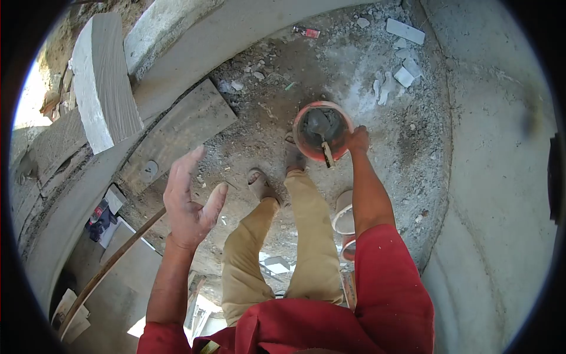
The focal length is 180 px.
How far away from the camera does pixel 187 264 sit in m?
0.246

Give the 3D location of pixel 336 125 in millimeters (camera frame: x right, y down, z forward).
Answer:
(231, -244, 774)

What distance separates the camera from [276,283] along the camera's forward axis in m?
1.649

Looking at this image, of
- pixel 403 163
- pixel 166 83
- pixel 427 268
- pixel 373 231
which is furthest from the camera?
pixel 427 268

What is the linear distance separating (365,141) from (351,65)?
40.3 cm

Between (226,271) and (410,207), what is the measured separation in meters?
1.228

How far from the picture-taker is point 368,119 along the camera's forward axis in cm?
75.8

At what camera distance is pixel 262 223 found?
762 mm

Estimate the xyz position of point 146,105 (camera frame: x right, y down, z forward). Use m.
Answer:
(-0.378, -0.199, 0.352)

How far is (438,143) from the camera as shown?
755 millimetres

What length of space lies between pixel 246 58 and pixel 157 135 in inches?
23.21

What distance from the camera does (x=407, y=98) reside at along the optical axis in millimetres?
663

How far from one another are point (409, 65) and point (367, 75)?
0.227 meters

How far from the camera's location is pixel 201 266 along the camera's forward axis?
1590mm

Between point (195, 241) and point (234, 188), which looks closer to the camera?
point (195, 241)

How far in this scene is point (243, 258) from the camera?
0.557m

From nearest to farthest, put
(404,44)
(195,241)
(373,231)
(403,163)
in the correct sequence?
(195,241) → (373,231) → (404,44) → (403,163)

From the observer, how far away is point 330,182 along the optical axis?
951 millimetres

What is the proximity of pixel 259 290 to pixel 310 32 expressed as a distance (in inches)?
37.76

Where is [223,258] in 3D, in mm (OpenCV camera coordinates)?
(-211, 270, 543)

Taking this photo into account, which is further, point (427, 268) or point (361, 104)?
point (427, 268)

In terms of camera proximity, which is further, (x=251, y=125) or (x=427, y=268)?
(x=427, y=268)

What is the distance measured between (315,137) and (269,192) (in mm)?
374
